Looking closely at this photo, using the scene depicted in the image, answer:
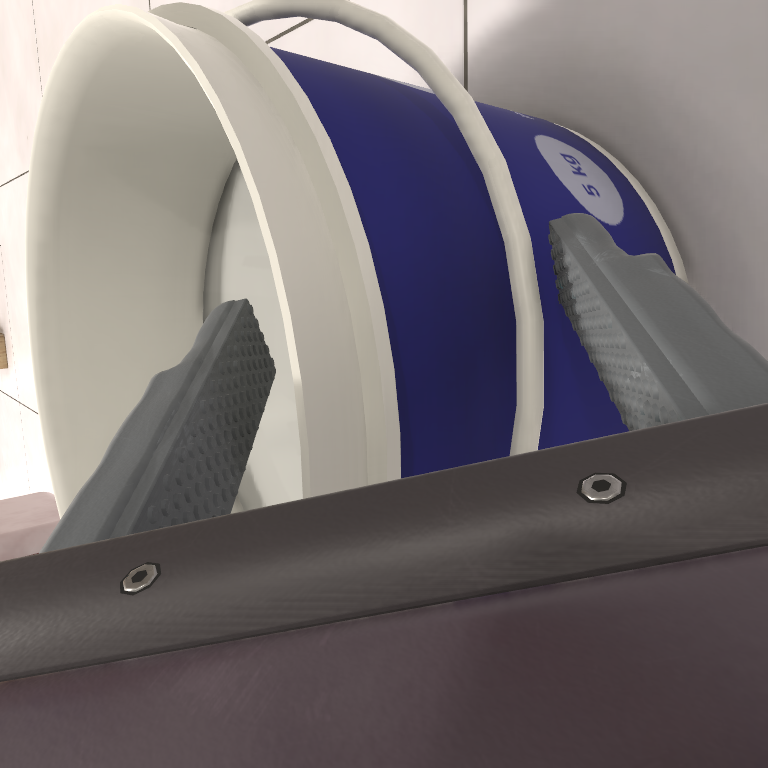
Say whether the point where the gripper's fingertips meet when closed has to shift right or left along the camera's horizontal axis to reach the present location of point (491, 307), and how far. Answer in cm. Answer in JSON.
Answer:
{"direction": "right", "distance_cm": 2.4}

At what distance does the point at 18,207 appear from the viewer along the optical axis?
43.99 inches

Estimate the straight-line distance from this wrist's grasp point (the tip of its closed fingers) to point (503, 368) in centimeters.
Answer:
3.3

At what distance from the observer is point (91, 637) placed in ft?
0.226

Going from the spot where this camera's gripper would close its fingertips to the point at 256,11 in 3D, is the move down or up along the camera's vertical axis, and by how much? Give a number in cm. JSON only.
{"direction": "up", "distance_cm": 10.6}

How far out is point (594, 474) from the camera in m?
0.069

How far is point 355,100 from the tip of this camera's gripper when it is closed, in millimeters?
60

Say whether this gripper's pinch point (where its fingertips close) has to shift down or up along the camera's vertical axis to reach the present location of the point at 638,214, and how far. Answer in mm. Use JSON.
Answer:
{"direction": "up", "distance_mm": 42}

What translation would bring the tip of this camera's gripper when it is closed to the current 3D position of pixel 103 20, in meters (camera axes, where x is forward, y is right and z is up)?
(0.021, -0.090, 0.087)

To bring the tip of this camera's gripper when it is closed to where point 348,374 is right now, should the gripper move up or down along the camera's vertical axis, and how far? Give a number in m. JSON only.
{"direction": "down", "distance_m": 0.021}

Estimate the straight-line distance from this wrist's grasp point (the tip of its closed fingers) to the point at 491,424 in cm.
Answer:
4.1

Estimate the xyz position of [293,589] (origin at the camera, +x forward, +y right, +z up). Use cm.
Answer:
(6.7, -0.9, -2.0)

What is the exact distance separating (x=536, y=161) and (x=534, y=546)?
196 mm

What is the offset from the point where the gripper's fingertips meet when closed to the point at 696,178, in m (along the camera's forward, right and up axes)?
(0.076, 0.115, 0.056)

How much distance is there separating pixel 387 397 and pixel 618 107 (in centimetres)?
20.0

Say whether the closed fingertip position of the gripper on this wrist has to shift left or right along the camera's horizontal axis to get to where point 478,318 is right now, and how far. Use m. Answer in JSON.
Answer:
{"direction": "right", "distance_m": 0.020}

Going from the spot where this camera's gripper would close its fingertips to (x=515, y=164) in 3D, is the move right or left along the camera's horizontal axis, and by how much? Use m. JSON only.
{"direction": "right", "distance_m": 0.038}

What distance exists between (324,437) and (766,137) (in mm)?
201

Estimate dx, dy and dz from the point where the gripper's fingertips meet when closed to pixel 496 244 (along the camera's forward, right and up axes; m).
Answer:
(0.010, 0.027, 0.017)

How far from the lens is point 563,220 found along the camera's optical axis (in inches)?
6.66
